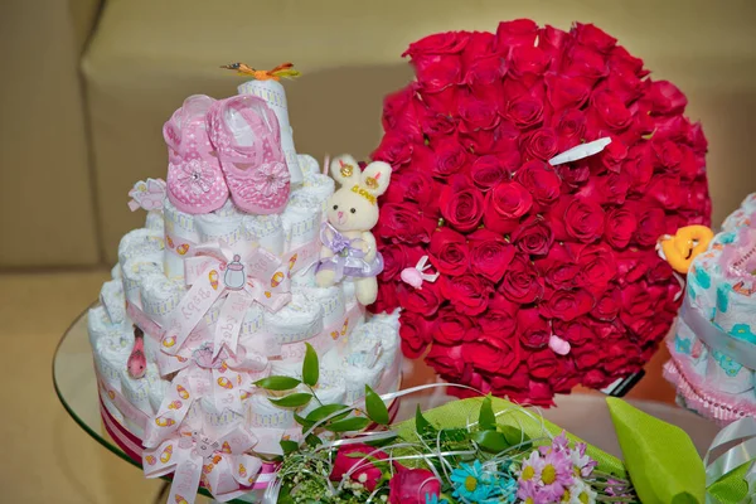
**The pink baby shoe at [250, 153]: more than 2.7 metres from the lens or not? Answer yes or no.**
no

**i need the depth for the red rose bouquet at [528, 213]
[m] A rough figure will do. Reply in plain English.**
Seen from the camera, the red rose bouquet at [528, 213] lies at a depth of 1.4 metres.

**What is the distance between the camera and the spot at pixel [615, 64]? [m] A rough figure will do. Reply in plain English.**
In camera coordinates, the spot at pixel [615, 64] has a depth of 1.4 metres.

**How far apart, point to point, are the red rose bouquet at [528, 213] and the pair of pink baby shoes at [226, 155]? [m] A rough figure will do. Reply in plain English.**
The actual distance between the red rose bouquet at [528, 213] and the pair of pink baby shoes at [226, 155] is close to 0.3 metres.

